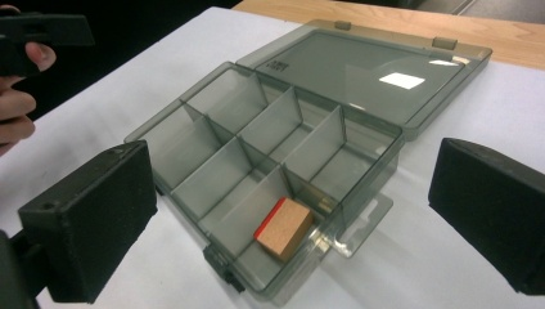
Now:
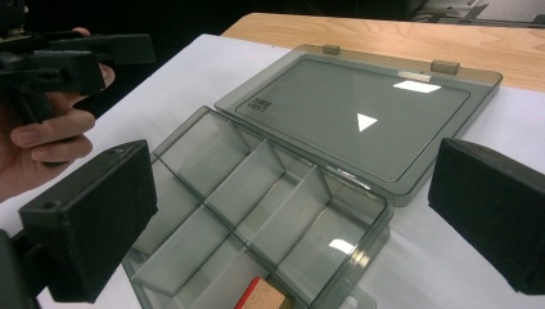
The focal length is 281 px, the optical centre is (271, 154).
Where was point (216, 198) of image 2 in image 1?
[246, 134]
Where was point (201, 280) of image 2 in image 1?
[225, 207]
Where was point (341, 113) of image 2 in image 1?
[352, 78]
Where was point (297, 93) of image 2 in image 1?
[311, 59]
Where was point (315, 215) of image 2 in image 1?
[332, 154]
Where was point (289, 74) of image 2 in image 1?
[303, 43]
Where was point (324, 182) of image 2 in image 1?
[343, 124]
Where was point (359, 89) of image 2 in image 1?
[368, 59]
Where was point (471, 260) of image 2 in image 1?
hidden
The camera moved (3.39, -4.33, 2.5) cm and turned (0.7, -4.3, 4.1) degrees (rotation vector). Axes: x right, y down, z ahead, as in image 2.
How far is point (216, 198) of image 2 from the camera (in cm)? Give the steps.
In image 1: (246, 134)
Lens distortion: small
Corrected for the turn = (246, 134) rotated by (-0.7, 4.3, -4.1) degrees = (266, 139)
Parallax in y = 139 - 198 = -59 px
Pixels from centre = 139 - 154 = -15 px
Depth = (focal length × move down - pixels from centre × move ahead) / parallax = (281 × (-4.33) - (-15) × 2.5) / (-59) = (-1216.73 - (-37.5)) / (-59) = -1179.23 / (-59) = 20.0 cm
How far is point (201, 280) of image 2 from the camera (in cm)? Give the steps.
In image 1: (225, 207)
Lens distortion: small
Corrected for the turn = (225, 207) rotated by (-0.7, 4.3, -4.1) degrees = (250, 212)
Parallax in y = 212 - 280 = -68 px
Pixels from centre = 212 - 154 = 58 px
Depth = (focal length × move down - pixels from centre × move ahead) / parallax = (281 × (-4.33) - 58 × 2.5) / (-68) = (-1216.73 - 145) / (-68) = -1361.73 / (-68) = 20.0 cm
